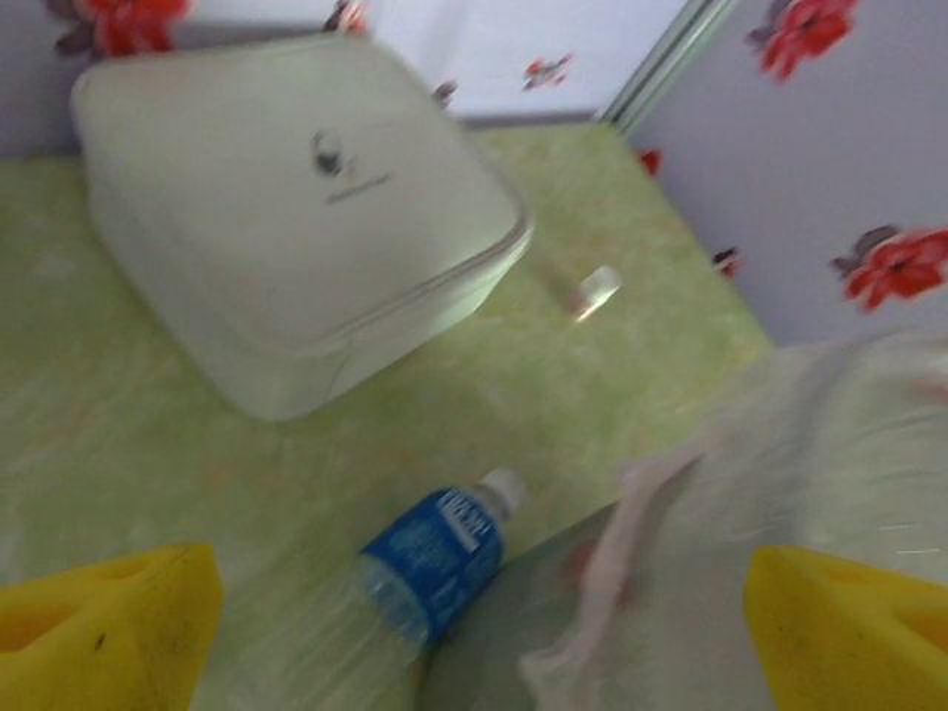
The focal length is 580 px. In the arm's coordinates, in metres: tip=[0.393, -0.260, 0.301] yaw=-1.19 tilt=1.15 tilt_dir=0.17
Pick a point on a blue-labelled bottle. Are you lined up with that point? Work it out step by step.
Blue-labelled bottle: at (431, 553)
Spot straight below the gripper: (254, 676)
Gap right in the image: about 0.074 m
Gap up in the image: about 0.061 m
Image right, in the arm's axes = (cos(yaw), sin(yaw)) = (cos(-1.19), sin(-1.19)) = (0.372, -0.928)
Image up, in the arm's axes = (-sin(yaw), cos(yaw)) = (0.928, 0.372)
Move = gap right * image right + gap up * image up = 0.074 * (0.372, -0.928) + 0.061 * (0.928, 0.372) = (0.084, -0.046) m
New position = tip + move = (0.393, -0.260) + (0.084, -0.046) = (0.477, -0.306) m
Length of the move = sqrt(0.084^2 + (-0.046)^2) = 0.096 m
Lined up (within 0.02 m)? 0.096 >= 0.02, so no
